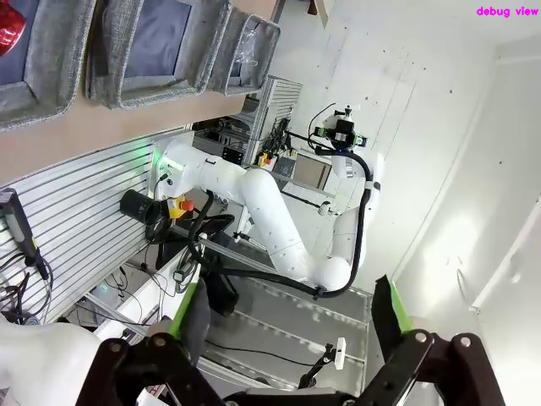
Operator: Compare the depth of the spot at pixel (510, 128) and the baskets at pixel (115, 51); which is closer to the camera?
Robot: The baskets at pixel (115, 51)
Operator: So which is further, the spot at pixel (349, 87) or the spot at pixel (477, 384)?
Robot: The spot at pixel (349, 87)
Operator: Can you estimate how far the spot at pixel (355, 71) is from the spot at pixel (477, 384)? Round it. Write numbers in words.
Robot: Twelve feet
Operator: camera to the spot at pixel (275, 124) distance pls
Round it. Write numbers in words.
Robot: Eight feet
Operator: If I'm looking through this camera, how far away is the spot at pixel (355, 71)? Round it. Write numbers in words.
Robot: Eleven feet
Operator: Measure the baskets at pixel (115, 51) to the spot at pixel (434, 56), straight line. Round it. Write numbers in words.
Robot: Twelve feet
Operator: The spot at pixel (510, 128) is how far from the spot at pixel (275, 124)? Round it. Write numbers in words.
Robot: Seven feet
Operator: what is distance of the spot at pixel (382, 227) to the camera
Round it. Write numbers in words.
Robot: Twelve feet
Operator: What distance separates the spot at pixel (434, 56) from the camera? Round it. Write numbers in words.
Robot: Ten feet
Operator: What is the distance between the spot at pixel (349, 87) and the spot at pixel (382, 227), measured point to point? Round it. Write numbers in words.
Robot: Six feet
